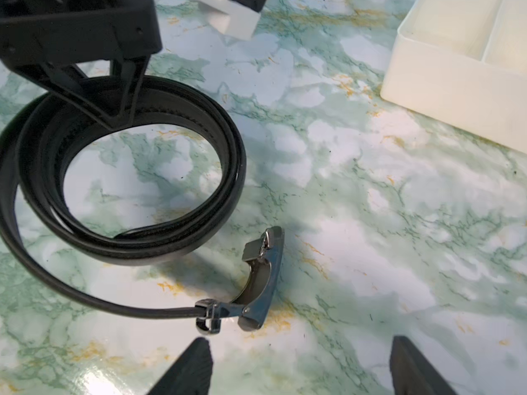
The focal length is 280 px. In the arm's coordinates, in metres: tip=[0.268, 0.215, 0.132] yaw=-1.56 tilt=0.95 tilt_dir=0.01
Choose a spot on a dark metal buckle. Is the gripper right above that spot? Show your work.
Dark metal buckle: at (262, 255)
Going straight down, the gripper lands at: (294, 353)
Gap right in the image ≈ -0.023 m
Gap up in the image ≈ 0.058 m
Image right, in the arm's axes = (cos(yaw), sin(yaw)) = (cos(-1.56), sin(-1.56)) = (0.011, -1.000)
Image up, in the arm's axes = (-sin(yaw), cos(yaw)) = (1.000, 0.011)
Move = gap right × image right + gap up × image up = -0.023 × (0.011, -1.000) + 0.058 × (1.000, 0.011) = (0.058, 0.024) m
Goal = tip + move = (0.268, 0.215) + (0.058, 0.024) = (0.326, 0.239) m
Distance to move = √(0.058² + 0.024²) = 0.063 m
Lined up (within 0.02 m)? 0.063 ≥ 0.02, so no
